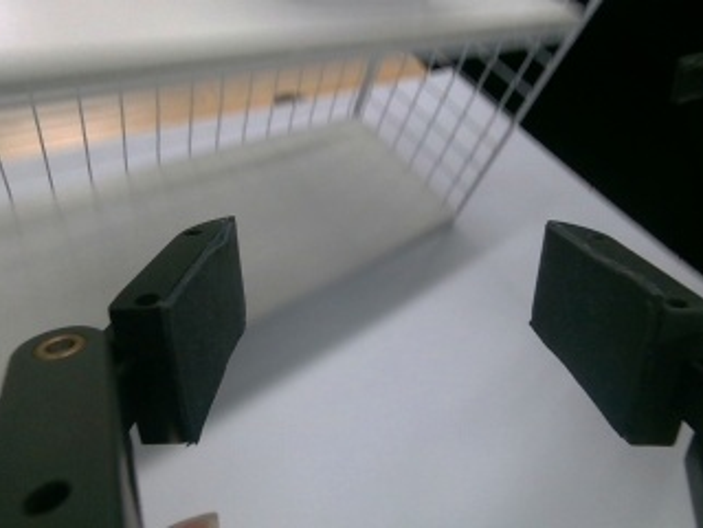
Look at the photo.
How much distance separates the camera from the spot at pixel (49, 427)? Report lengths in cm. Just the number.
5.5
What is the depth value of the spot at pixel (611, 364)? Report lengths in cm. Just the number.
8.3
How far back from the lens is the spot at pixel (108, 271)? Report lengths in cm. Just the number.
29.9
